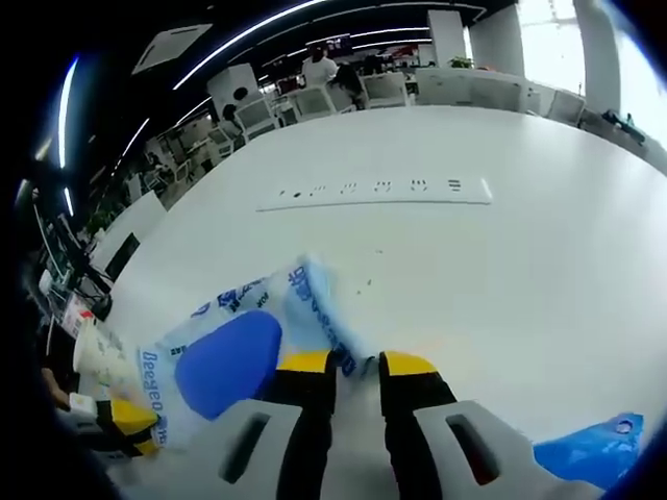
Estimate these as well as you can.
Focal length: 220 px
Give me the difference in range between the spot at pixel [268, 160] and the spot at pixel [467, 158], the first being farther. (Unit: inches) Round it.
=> 7
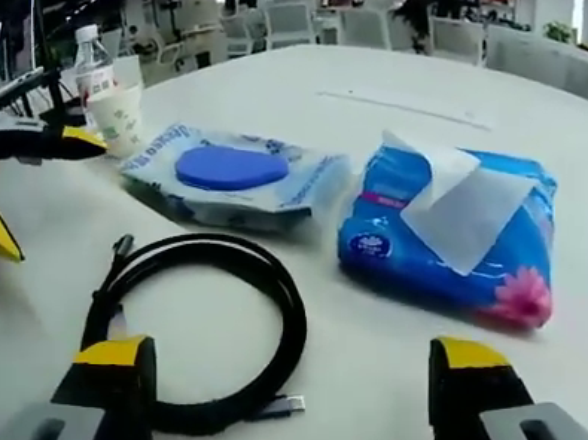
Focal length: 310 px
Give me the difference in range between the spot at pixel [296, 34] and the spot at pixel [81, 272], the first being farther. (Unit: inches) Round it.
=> 89
